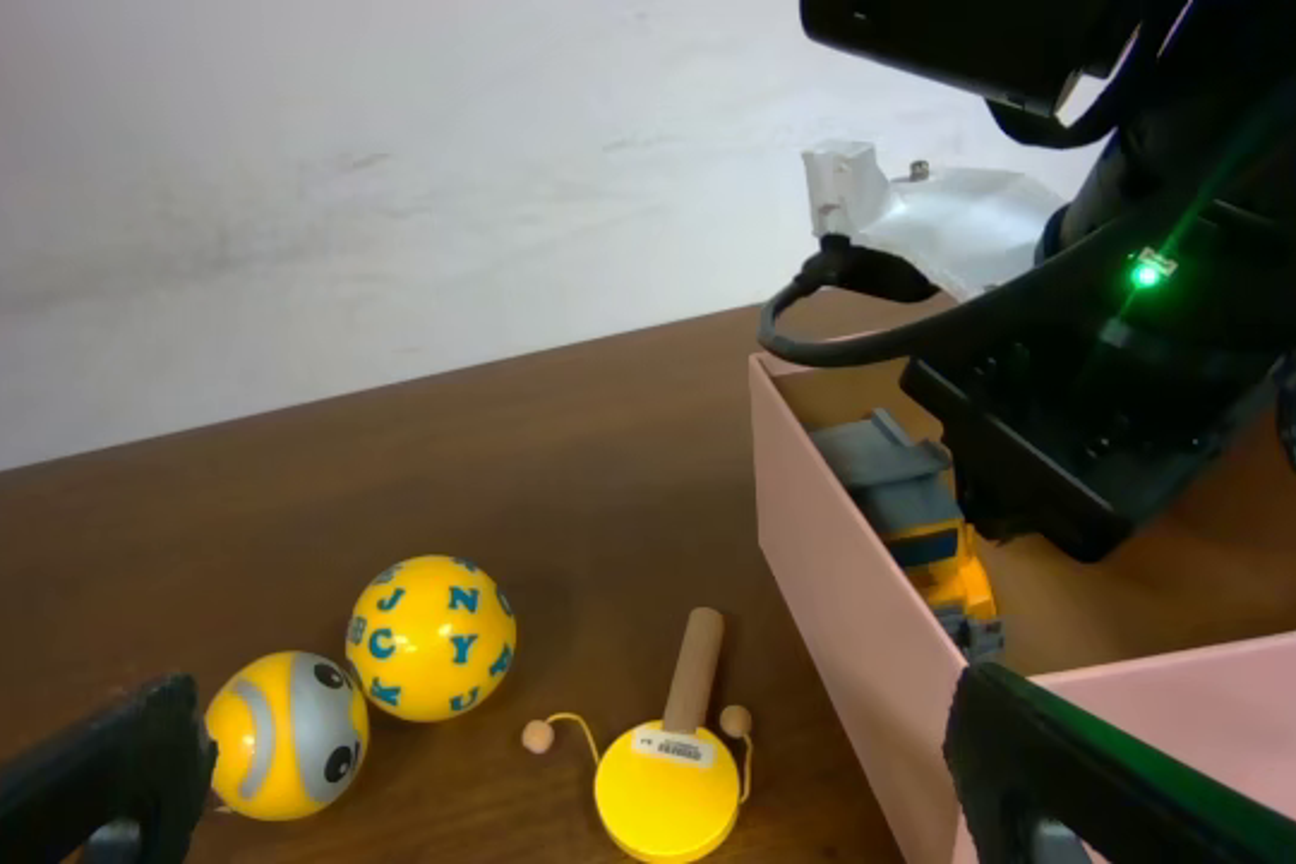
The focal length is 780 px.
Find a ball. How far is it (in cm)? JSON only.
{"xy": [430, 625], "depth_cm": 28.1}
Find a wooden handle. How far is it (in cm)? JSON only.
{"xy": [704, 634], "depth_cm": 31.3}
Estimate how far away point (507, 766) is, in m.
0.292
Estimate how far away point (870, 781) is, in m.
0.263
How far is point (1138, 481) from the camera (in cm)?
17.7
